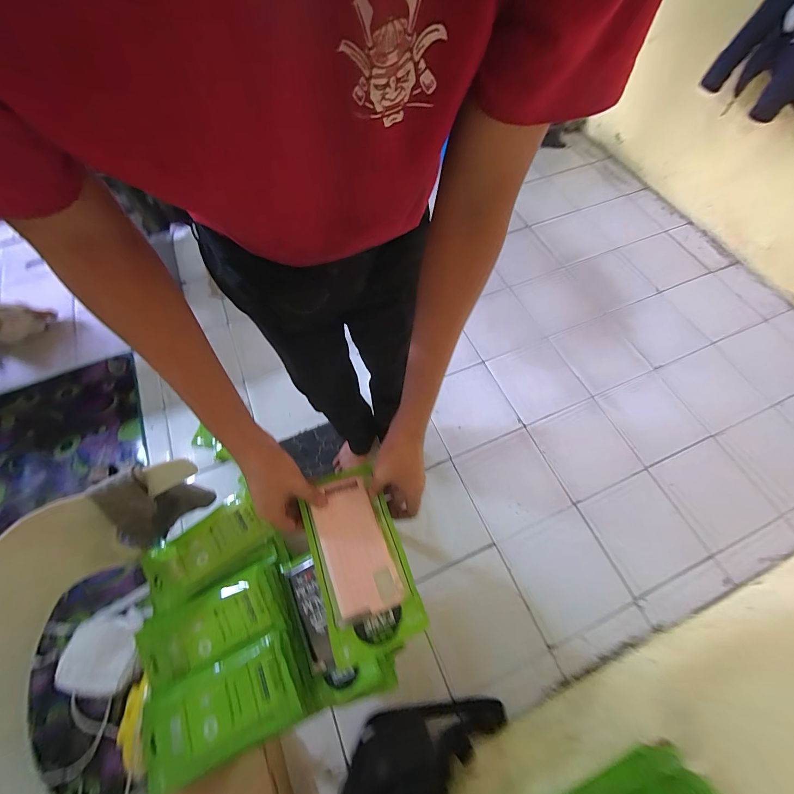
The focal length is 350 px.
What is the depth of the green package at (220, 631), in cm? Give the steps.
Edges: (140, 661), (282, 588)
True size ~ 25.2 cm
Size in the image = sqrt((282 - 140)**2 + (661 - 588)**2) = 160 px
Depth = focal length * true size / size in the image = 350 * 25.2 / 160 = 55.1 cm
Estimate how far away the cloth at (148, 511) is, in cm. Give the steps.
Edges: (126, 544), (204, 487)
True size ~ 16.9 cm
Size in the image = sqrt((204 - 126)**2 + (544 - 487)**2) = 97 px
Depth = focal length * true size / size in the image = 350 * 16.9 / 97 = 61.0 cm
